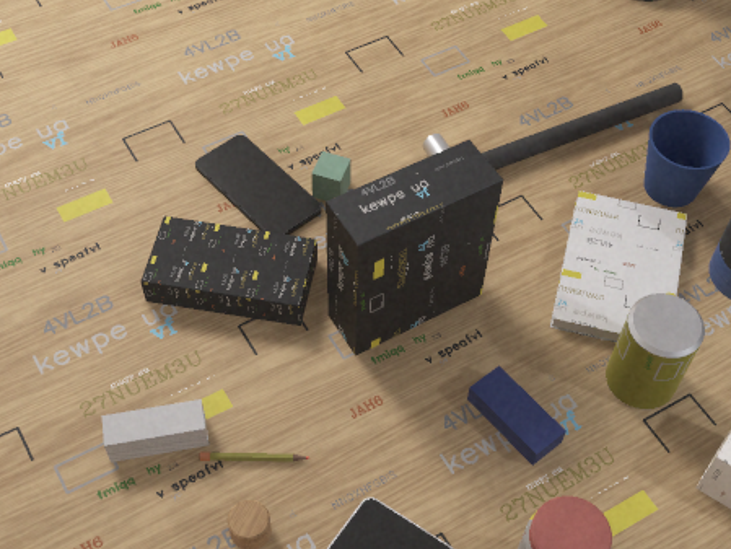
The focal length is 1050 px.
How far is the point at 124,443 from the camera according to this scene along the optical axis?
1005mm

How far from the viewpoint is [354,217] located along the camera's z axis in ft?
3.182

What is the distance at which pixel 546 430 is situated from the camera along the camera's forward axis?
1030 mm

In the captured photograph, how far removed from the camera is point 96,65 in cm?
135.0

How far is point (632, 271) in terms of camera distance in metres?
1.155

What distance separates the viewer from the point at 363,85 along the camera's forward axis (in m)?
1.339

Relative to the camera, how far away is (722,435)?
1.058m
